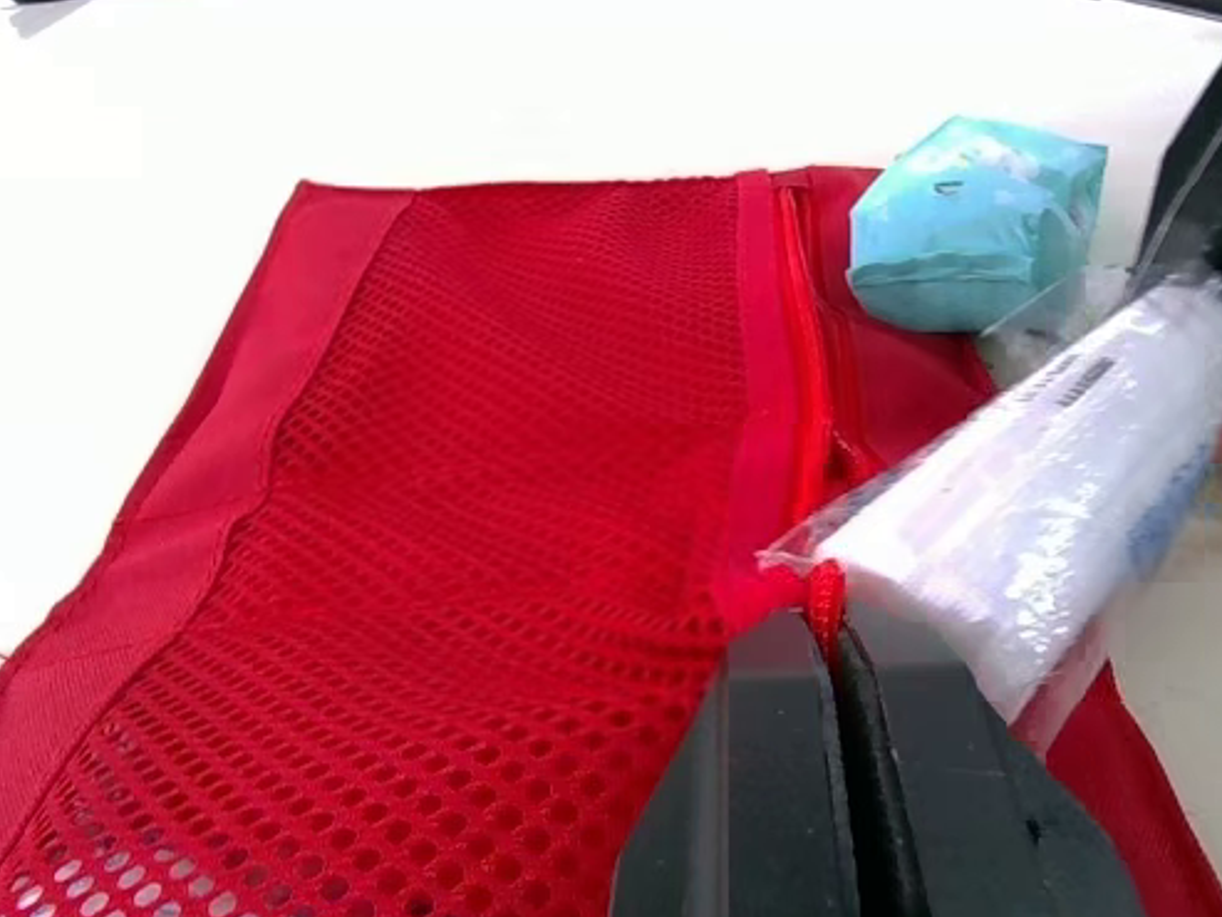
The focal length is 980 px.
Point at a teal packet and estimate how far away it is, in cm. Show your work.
Location: (980, 219)
Edges: (854, 210), (1089, 245)
Size in pixels = √((1089 − 854)² + (245 − 210)²) = 238 px
True size ≈ 5.2 cm
Distance = focal length × true size ÷ size in pixels = 980 × 5.2 ÷ 238 = 21.4 cm
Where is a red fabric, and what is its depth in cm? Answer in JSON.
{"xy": [286, 814], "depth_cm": 12.0}
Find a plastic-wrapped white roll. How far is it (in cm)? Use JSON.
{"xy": [1052, 504], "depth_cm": 10.5}
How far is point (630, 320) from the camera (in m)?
0.21
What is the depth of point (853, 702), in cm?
7.5
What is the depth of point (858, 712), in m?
0.07
